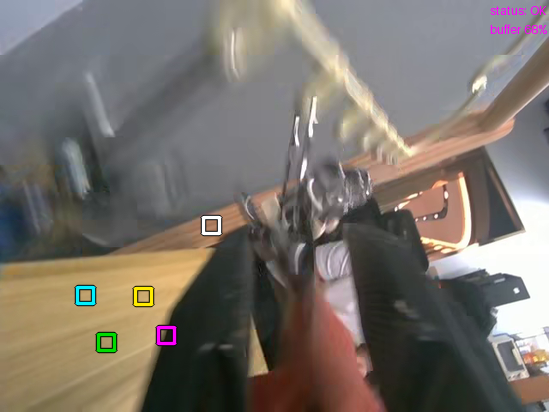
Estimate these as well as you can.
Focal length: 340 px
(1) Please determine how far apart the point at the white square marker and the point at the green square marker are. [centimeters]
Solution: 24.7
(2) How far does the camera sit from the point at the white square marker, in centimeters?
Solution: 51.8
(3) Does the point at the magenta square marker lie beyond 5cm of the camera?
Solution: Yes
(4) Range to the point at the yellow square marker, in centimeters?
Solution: 35.3
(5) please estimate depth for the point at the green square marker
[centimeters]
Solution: 29.4
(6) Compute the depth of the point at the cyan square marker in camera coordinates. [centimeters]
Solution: 28.9
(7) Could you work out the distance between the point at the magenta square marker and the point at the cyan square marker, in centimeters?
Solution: 26.7
